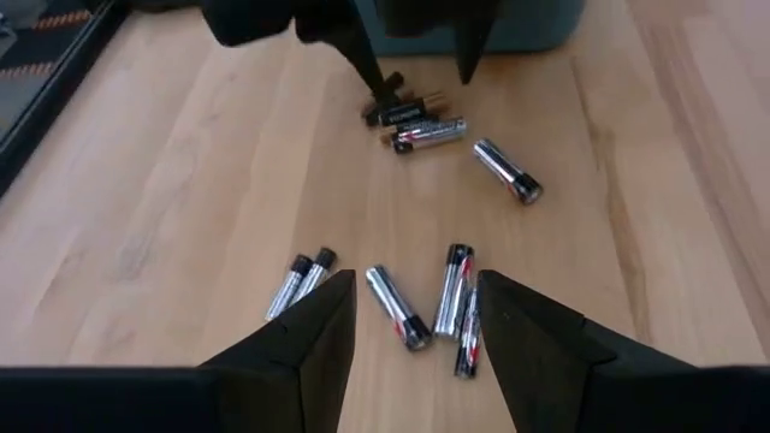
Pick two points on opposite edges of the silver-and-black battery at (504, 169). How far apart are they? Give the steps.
Real span ≈ 5.2 cm
Opposite edges: (475, 143), (537, 199)
Apparent span = sqrt((537 - 475)^2 + (199 - 143)^2) = 84 px
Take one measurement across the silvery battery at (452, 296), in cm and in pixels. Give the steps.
Real span ≈ 4.9 cm
Opposite edges: (445, 337), (462, 244)
Apparent span = sqrt((462 - 445)^2 + (337 - 244)^2) = 95 px
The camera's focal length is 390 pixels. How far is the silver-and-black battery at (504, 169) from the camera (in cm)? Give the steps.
Distance = focal length * real span / apparent span = 390 * 5.2 / 84 = 24.1 cm
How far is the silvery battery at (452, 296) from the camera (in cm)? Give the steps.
Distance = focal length * real span / apparent span = 390 * 4.9 / 95 = 20.1 cm
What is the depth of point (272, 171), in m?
0.286
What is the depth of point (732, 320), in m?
0.172
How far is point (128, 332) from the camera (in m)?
0.244
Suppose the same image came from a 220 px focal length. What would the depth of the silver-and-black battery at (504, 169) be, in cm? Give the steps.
Distance = focal length * real span / apparent span = 220 * 5.2 / 84 = 13.6 cm
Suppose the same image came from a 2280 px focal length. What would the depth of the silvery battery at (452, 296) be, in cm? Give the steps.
Distance = focal length * real span / apparent span = 2280 * 4.9 / 95 = 117.6 cm
